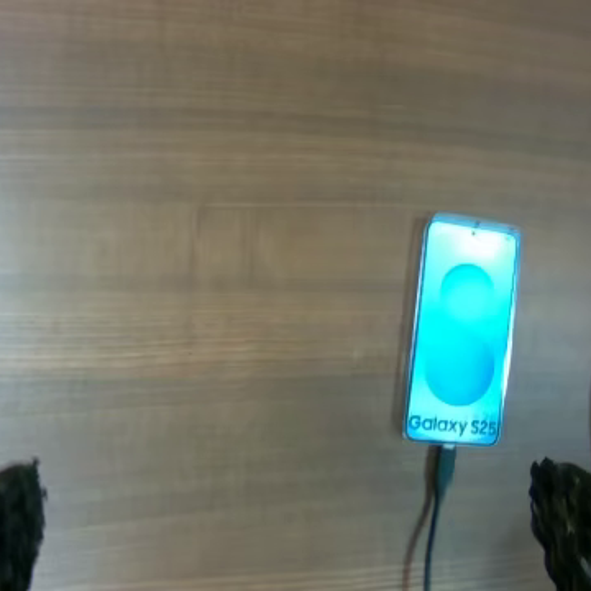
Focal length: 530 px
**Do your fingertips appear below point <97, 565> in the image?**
nope

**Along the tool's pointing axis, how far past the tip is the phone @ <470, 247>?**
~0.262 m

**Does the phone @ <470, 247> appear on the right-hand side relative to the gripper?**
yep

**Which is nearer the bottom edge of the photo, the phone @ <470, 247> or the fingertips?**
the fingertips

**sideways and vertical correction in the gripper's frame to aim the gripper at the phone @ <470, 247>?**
0.115 m right; 0.054 m down

